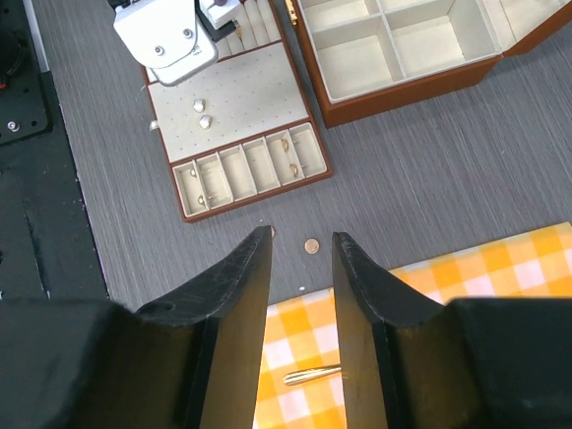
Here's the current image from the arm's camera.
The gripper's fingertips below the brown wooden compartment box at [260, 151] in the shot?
yes
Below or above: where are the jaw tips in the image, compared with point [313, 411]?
above
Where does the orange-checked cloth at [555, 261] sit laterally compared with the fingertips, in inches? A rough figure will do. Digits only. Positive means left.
-10
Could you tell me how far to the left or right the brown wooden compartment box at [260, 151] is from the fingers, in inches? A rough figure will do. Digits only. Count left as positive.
+2
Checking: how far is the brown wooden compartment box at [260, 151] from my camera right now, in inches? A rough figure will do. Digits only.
16
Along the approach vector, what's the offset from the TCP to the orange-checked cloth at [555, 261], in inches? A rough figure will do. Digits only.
4
